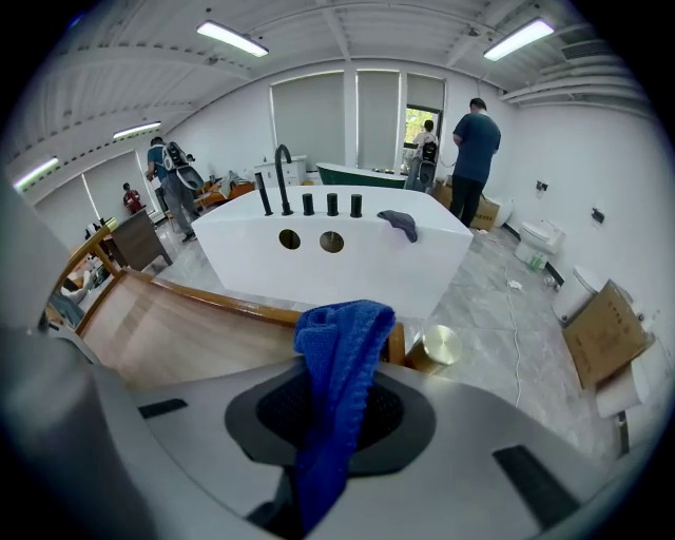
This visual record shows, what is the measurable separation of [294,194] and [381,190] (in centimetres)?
58.8

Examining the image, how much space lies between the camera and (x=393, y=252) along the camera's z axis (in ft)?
2.14

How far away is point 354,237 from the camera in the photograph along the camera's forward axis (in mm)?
651

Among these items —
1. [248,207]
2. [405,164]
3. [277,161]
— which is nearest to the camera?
[277,161]

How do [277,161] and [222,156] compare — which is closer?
[277,161]

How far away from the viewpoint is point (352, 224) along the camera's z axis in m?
0.62

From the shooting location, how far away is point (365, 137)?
2.56 metres

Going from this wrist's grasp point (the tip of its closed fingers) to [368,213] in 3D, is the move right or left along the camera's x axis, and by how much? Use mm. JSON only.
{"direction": "right", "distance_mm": 153}

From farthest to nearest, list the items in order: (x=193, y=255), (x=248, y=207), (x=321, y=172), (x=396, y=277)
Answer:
(x=321, y=172), (x=193, y=255), (x=248, y=207), (x=396, y=277)

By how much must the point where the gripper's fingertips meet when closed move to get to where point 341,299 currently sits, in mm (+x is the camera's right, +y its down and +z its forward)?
(48, 62, 814)

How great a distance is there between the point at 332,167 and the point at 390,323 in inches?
100.13

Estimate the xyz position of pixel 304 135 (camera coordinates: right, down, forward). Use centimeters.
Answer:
(-61.8, -299.0, 263.9)

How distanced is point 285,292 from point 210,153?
15.429 ft

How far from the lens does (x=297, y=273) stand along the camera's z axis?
0.86m

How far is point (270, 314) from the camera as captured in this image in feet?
0.45

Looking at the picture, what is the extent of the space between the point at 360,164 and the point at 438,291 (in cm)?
335.2

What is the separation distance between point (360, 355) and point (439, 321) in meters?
1.06

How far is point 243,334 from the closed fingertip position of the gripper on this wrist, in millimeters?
85

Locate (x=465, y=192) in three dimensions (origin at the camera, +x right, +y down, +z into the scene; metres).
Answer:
(1.576, -1.040, 1.458)

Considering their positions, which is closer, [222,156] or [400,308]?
[400,308]

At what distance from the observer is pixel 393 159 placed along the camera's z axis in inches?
108.38

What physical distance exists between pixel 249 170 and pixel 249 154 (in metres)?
0.37

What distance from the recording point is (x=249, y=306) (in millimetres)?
144

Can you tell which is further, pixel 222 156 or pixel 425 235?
pixel 222 156

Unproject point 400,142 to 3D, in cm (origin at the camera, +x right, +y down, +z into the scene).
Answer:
(130.9, -269.8, 246.6)

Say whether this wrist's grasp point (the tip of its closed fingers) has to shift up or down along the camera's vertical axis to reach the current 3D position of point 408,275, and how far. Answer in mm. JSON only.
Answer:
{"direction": "up", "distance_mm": 69}

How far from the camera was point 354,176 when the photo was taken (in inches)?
73.19
